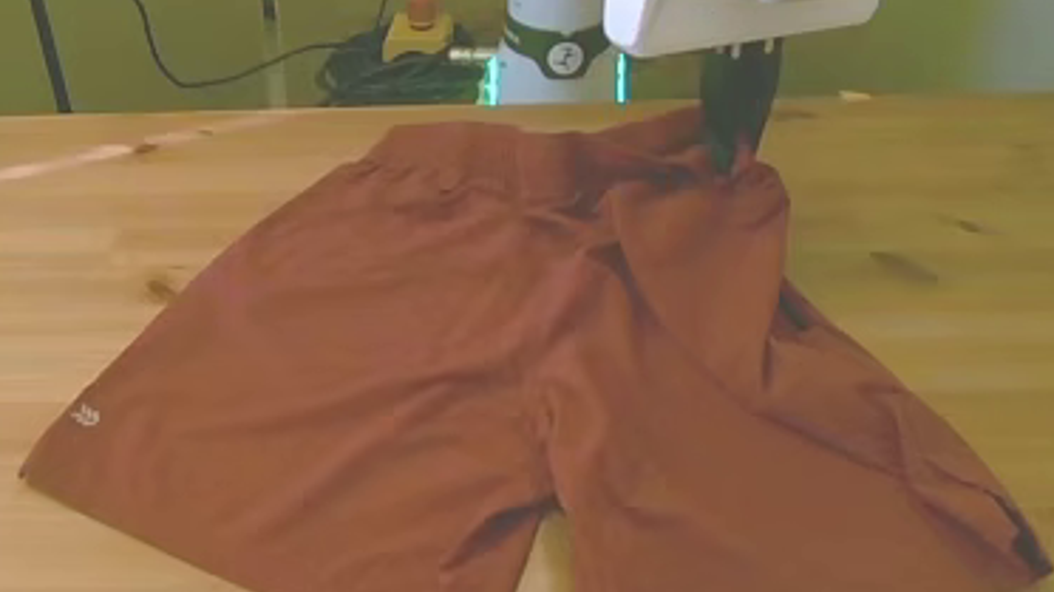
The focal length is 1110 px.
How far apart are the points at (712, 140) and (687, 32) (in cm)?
10.7
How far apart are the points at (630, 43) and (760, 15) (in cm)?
9.4
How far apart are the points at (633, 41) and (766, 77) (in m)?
0.119
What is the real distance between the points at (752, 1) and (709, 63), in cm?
5.4
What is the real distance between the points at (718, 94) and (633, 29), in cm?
10.2
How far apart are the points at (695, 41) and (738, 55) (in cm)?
4.4
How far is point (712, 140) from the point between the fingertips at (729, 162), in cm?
2.1
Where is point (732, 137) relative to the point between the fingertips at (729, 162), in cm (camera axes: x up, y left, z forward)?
1.7, 0.5, -2.4
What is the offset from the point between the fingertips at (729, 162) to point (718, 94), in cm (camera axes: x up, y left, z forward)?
4.5, 1.7, -3.1
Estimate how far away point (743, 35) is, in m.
0.706
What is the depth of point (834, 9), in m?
0.726
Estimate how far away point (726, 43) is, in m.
0.712
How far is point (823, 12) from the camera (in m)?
0.723
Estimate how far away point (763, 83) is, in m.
0.737
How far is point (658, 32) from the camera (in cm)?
67.8
